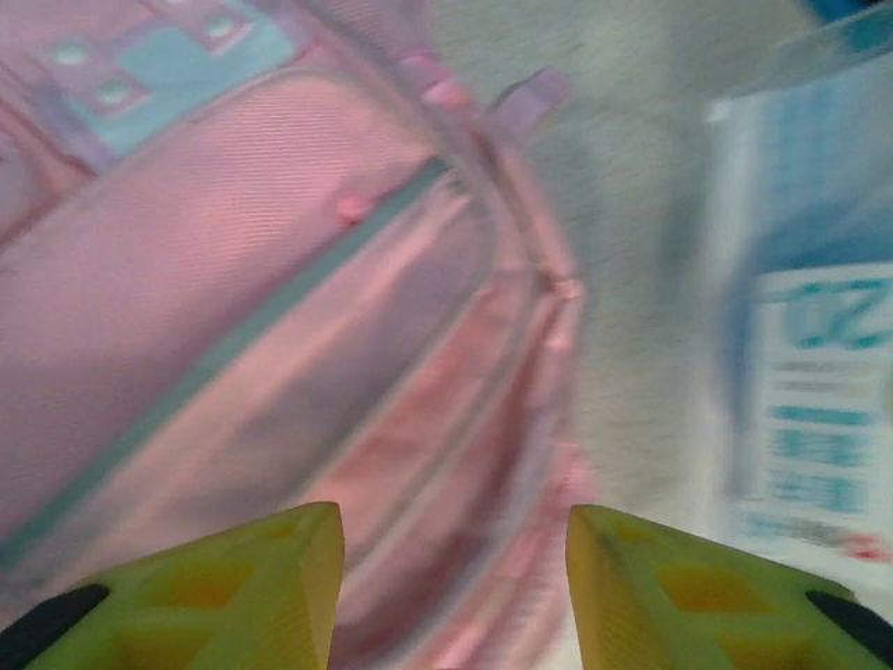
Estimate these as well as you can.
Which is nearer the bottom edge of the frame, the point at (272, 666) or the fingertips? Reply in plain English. The point at (272, 666) is nearer the bottom of the frame than the fingertips.
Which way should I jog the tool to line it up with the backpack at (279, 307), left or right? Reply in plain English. The side of the gripper that the backpack at (279, 307) is on is the left.
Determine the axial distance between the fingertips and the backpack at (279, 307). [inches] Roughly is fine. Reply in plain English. The forward offset of the backpack at (279, 307) from the gripper's fingertips along the gripper's axis is 5 inches.
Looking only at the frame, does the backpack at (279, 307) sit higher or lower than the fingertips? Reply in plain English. In the frame, the backpack at (279, 307) appears higher than the fingertips.
